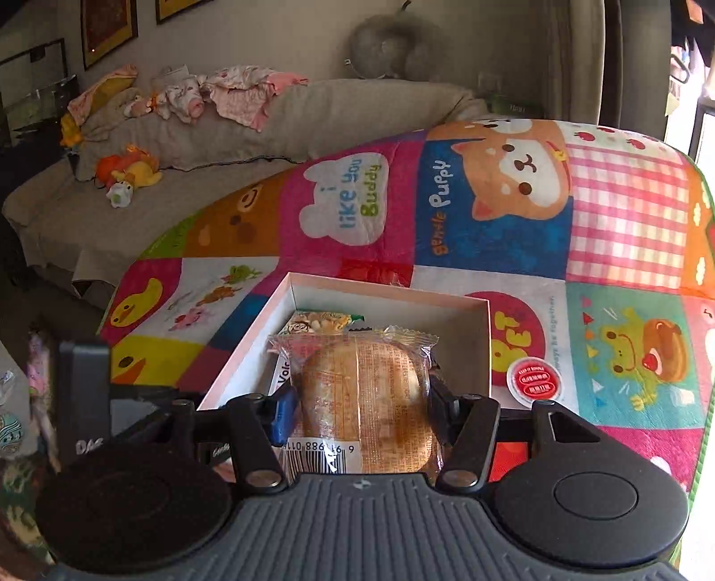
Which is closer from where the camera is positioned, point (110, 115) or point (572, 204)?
point (572, 204)

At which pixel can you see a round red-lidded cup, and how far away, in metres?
[533, 380], 0.276 metres

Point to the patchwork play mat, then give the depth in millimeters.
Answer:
(625, 214), 311 millimeters

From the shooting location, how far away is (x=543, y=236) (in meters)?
0.358

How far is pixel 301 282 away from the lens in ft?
1.062

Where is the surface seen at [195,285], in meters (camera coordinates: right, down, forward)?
(-0.273, -0.026, 0.502)

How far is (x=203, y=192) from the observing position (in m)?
0.959

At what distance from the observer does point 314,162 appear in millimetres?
486

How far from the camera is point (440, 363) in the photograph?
299mm

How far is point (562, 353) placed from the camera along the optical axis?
0.313m

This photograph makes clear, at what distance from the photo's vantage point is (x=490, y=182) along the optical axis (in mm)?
366

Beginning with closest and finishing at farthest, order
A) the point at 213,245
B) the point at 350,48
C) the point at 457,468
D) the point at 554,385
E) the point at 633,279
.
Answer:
the point at 457,468
the point at 554,385
the point at 633,279
the point at 213,245
the point at 350,48

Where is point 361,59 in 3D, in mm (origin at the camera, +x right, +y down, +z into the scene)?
(0, -820, 916)

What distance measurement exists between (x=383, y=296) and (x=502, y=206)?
0.635 ft

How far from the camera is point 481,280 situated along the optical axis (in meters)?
0.393

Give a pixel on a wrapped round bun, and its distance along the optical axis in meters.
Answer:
(361, 402), 0.122 meters

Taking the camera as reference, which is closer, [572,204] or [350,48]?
[572,204]

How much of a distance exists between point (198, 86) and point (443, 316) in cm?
129.9

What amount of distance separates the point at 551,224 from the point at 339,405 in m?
0.355

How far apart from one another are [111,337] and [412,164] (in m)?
0.553
